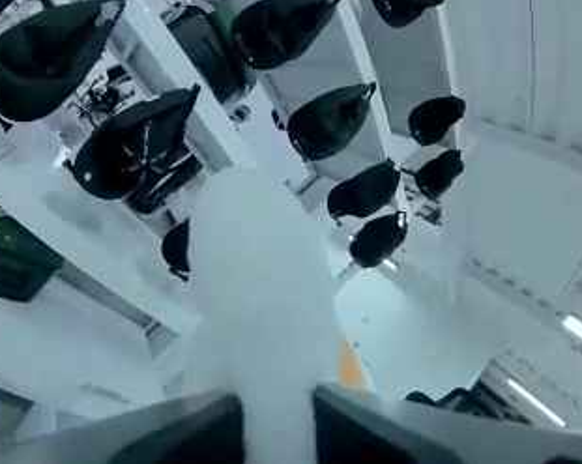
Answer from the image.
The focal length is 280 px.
- Depth-wise, the spot at (160, 261) or the spot at (247, 158): which comes first?
A. the spot at (160, 261) B. the spot at (247, 158)
- B.
- How far away does the spot at (216, 47) sit from the point where this was shot?
A. 64.9 cm B. 44.5 cm
- A.
- Distance of the spot at (309, 191) from the lens?
A. 77.2 cm B. 149.8 cm
- B.
- Please report the distance between the lens and the spot at (328, 139).
A. 64.8 cm B. 30.0 cm C. 139.9 cm
- A.
- The spot at (401, 259): less than 300 cm from camera?
A. Yes B. No
- B.
- How far from the spot at (519, 173) is the spot at (328, 139)?
A. 465.1 cm B. 223.5 cm C. 107.4 cm
- B.
- Please tell me the depth of the spot at (519, 173) as seen from the camera.
A. 93.3 cm B. 416.2 cm C. 197.1 cm D. 44.2 cm
- C.
